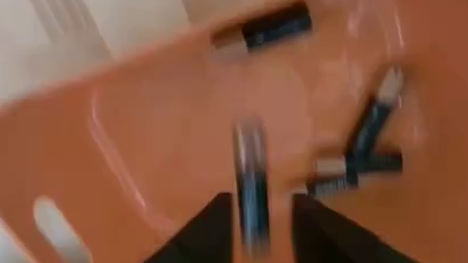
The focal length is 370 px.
Question: If the image were rotated by two quarter turns, would the orange tray near <111, 144> sit on the left or right?
Answer: right

Question: Which side of centre would the orange tray near <111, 144> appear on in a copy of this photo wrongly mirrored left-to-right once, left or right?
Answer: right

